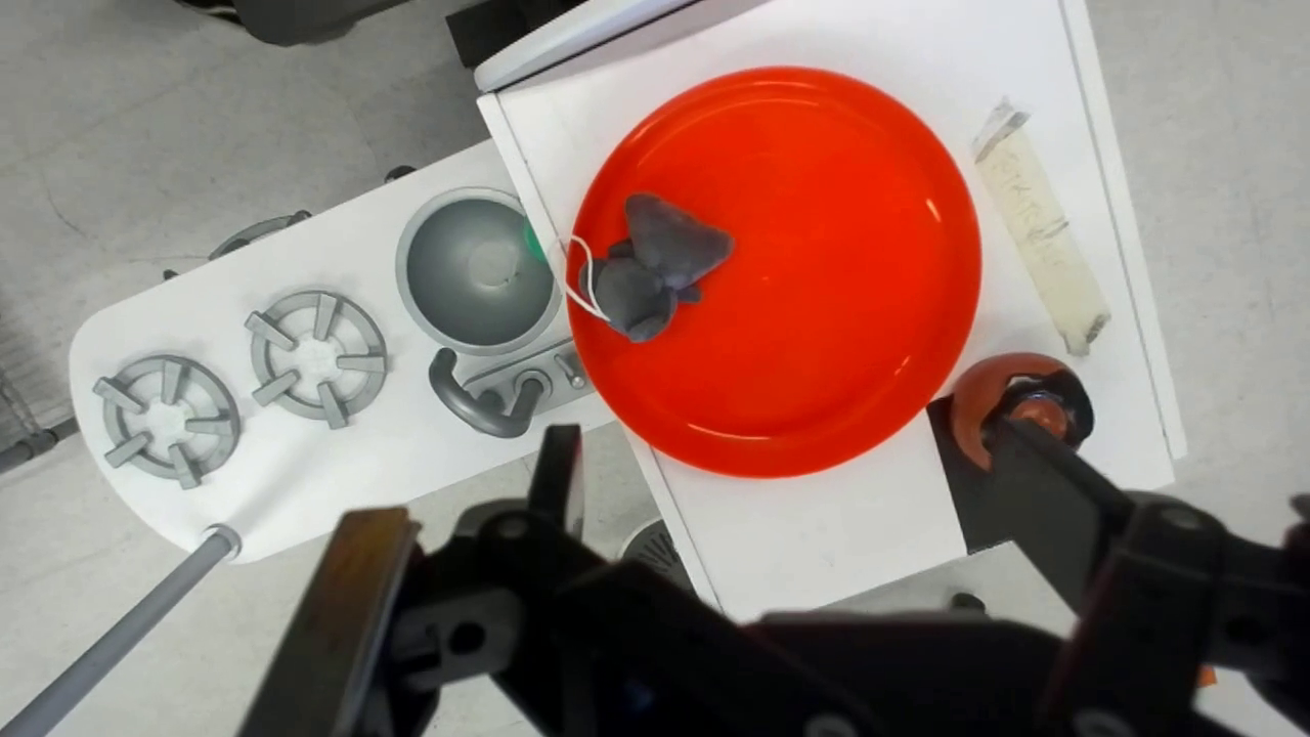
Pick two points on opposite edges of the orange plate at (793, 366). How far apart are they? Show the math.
Actual size ≈ 18.1 cm
Edges: (760, 476), (792, 68)
Size in the image = √((792 - 760)² + (476 - 68)²) = 409 px
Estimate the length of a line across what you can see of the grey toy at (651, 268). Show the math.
Actual size ≈ 5.8 cm
Edges: (613, 328), (687, 214)
Size in the image = √((687 - 613)² + (328 - 214)²) = 136 px
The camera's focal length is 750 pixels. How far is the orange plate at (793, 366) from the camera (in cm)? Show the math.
Distance = focal length · actual size / size in the image = 750 · 18.1 / 409 = 33.2 cm
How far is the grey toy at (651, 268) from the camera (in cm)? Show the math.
Distance = focal length · actual size / size in the image = 750 · 5.8 / 136 = 32.0 cm
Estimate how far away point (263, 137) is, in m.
1.09
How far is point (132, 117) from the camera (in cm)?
107.9
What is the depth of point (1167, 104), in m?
1.10
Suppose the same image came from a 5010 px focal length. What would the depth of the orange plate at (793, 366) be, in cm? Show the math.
Distance = focal length · actual size / size in the image = 5010 · 18.1 / 409 = 221.7 cm
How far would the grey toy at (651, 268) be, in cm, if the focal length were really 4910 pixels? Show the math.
Distance = focal length · actual size / size in the image = 4910 · 5.8 / 136 = 209.4 cm
